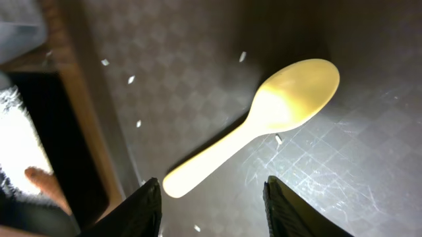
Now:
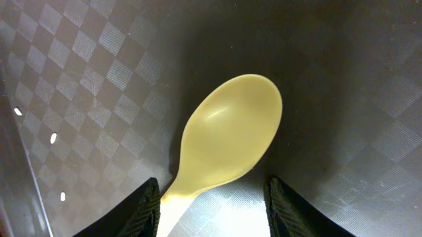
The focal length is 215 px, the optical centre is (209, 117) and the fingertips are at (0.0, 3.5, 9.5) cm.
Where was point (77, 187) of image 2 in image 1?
[149, 115]
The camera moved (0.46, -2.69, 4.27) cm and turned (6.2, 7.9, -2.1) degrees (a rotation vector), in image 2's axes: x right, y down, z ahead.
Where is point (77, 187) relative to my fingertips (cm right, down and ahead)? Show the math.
In image 1: (149, 115)
Lens distortion: small
Without the rotation = (149, 115) rotated by (-6.2, -7.9, 2.1) degrees = (115, 136)
Disparity in y = 136 − 187 = -51 px
Pixels from centre = 136 − 117 = 19 px
Depth = (focal length × move down − pixels from centre × move ahead) / disparity = (215 × (-2.69) − 19 × 4.27) / (-51) = (-578.35 − 81.13) / (-51) = -659.48 / (-51) = 12.9 cm
Right of the camera = (x − centre x) × depth / focal length = (77 − 209) × 12.9 / 215 = -7.9 cm
Down from the camera = (y − centre y) × depth / focal length = (187 − 117) × 12.9 / 215 = 4.2 cm
From the fingertips = (right, down, depth) − fingertips = (-7.9, 4.2, 12.9) − (0.0, 3.5, 9.5) = (-7.9, 0.7, 3.4) cm
If I closed now, would that point be between the fingertips? no
